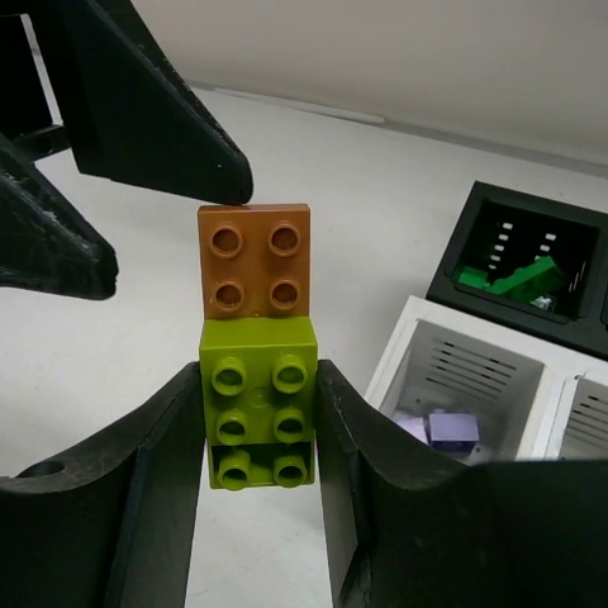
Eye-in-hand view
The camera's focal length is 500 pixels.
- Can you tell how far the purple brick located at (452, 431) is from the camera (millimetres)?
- 340mm.
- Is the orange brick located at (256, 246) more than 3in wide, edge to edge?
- No.
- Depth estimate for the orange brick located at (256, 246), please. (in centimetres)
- 14.0cm.
